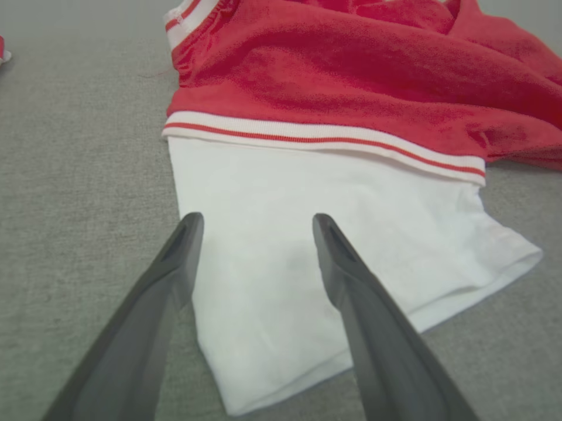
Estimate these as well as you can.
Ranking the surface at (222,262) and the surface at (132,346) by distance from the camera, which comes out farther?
the surface at (222,262)
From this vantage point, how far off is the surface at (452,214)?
14.0 centimetres
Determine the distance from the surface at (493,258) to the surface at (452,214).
2.5 centimetres
